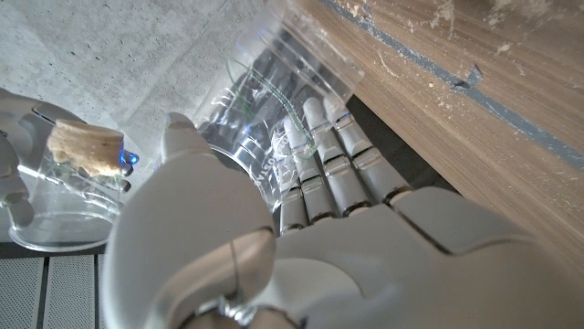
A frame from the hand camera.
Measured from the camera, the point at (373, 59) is 14.6 inches away.
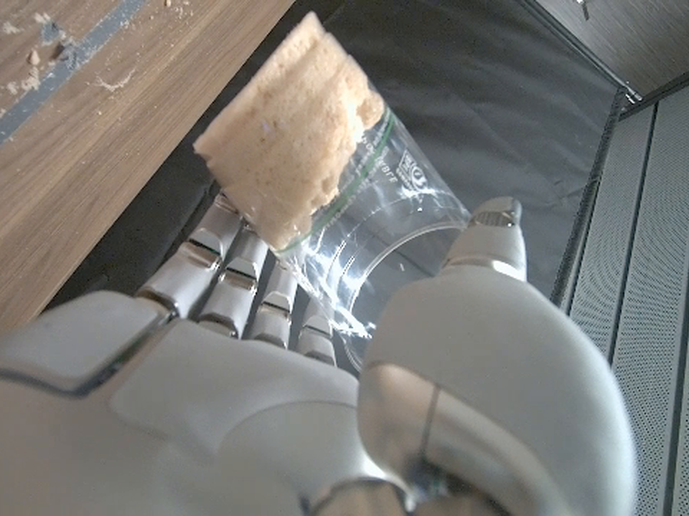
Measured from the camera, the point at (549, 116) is 35.7 inches away.
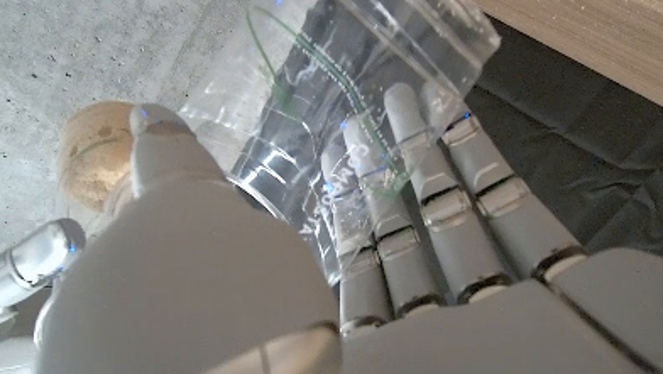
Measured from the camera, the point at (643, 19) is 12.5 inches away.
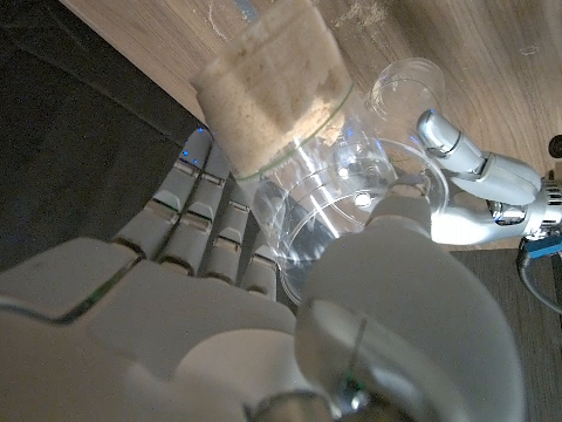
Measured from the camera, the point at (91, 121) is 17.9 inches away.
